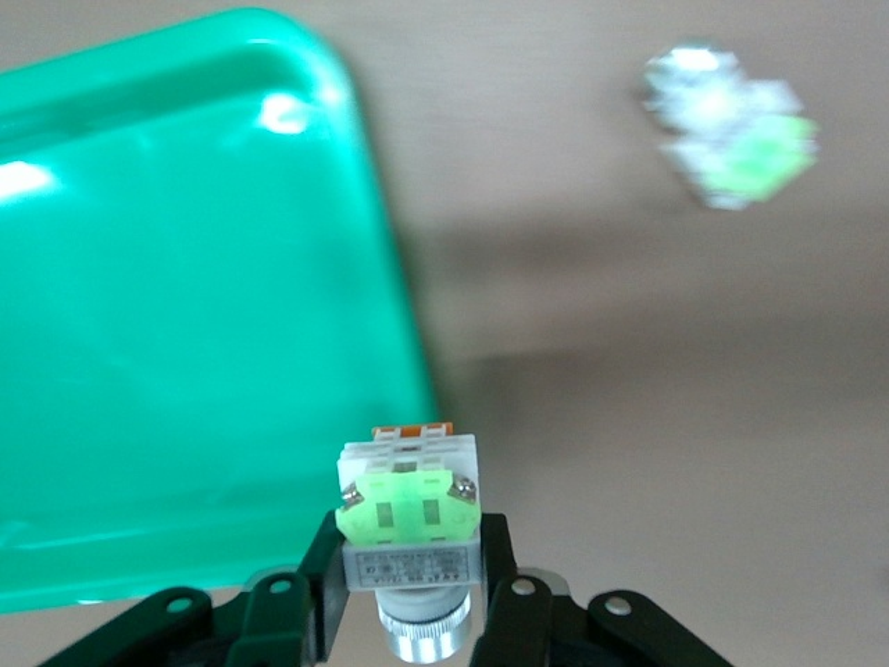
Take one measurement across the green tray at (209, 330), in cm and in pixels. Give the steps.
True span ≈ 28.2 cm
Edge pixels: (159, 32), (226, 584)
Span in pixels = sqrt((226 - 159)^2 + (584 - 32)^2) = 556 px
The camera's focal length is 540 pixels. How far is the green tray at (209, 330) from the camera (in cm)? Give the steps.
Distance from the camera = focal length * true span / span in pixels = 540 * 28.2 / 556 = 27.4 cm
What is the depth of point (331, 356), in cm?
27.8
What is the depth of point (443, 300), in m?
0.263
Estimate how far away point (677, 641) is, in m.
0.097
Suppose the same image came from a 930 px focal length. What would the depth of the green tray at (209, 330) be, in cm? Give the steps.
Distance from the camera = focal length * true span / span in pixels = 930 * 28.2 / 556 = 47.2 cm
